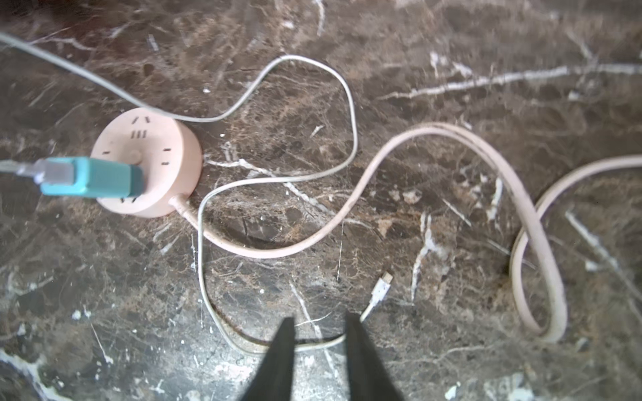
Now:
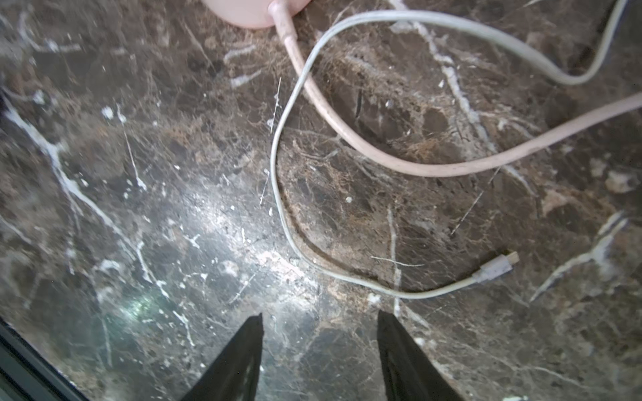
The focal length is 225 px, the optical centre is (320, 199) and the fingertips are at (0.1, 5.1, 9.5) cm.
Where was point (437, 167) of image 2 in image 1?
[307, 240]
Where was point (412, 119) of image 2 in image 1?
[279, 220]
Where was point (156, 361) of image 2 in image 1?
out of view
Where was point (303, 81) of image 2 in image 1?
[201, 233]
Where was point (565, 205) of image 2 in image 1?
[392, 224]
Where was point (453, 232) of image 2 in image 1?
[337, 277]
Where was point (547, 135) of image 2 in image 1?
[354, 192]
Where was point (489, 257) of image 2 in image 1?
[371, 283]
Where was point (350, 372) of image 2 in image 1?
out of view
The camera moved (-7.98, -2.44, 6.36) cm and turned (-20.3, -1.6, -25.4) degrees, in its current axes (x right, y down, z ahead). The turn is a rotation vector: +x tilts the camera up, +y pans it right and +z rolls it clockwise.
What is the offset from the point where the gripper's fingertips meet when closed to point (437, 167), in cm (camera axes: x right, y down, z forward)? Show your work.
Match in image 1: (307, 240)
Lens distortion: small
Corrected for the turn = (307, 240) rotated by (20.3, 1.6, 25.4) degrees = (314, 154)
Shift in x = 314 - 437 = -123 px
Pixels from centre = 314 - 320 = -6 px
Depth = (focal length · move right - pixels from centre · move ahead) / shift = (225 · (-7.98) - (-6) · 6.36) / (-123) = (-1795.5 - (-38.16)) / (-123) = -1757.34 / (-123) = 14.3 cm
Right of the camera = (x - centre x) · depth / focal length = (437 - 320) · 14.3 / 225 = 7.4 cm
Down from the camera = (y - centre y) · depth / focal length = (167 - 199) · 14.3 / 225 = -2.0 cm
Offset = (right, down, depth) - fingertips = (7.4, -2.0, 14.3) - (0.1, 5.1, 9.5) = (7.3, -7.1, 4.8) cm
Is that point where the fingertips would close? no
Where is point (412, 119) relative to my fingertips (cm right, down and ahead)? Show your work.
Match in image 1: (279, 220)
Lens distortion: small
Corrected for the turn = (279, 220) rotated by (20.3, 1.6, 25.4) degrees = (296, 122)
Shift in x = 296 - 412 = -116 px
Pixels from centre = 296 - 320 = -24 px
Depth = (focal length · move right - pixels from centre · move ahead) / shift = (225 · (-7.98) - (-24) · 6.36) / (-116) = (-1795.5 - (-152.64)) / (-116) = -1642.86 / (-116) = 14.2 cm
Right of the camera ≈ 5.8 cm
Down from the camera ≈ -4.7 cm
Offset = (right, down, depth) - fingertips = (5.8, -4.7, 14.2) - (0.1, 5.1, 9.5) = (5.7, -9.8, 4.7) cm
Is that point where the fingertips would close? no
